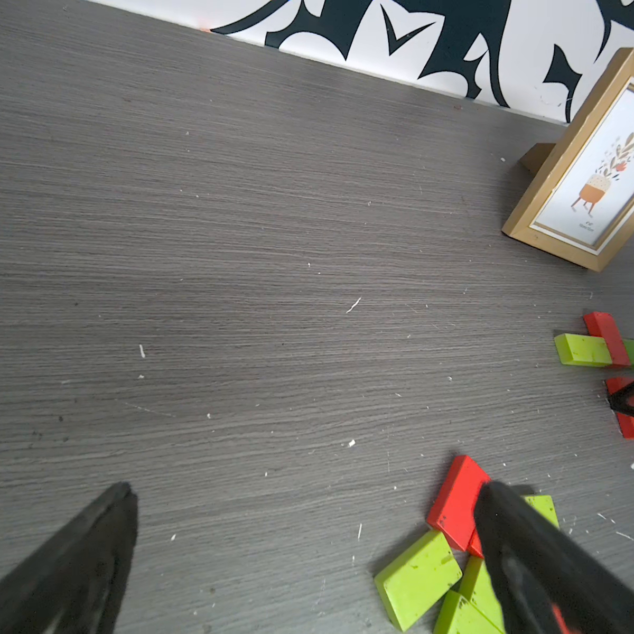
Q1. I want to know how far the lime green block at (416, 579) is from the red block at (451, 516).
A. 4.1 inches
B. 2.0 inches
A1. B. 2.0 inches

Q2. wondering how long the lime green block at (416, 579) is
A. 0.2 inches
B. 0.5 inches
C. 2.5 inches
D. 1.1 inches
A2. C. 2.5 inches

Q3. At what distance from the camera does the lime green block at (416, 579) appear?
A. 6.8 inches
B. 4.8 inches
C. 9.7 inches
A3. C. 9.7 inches

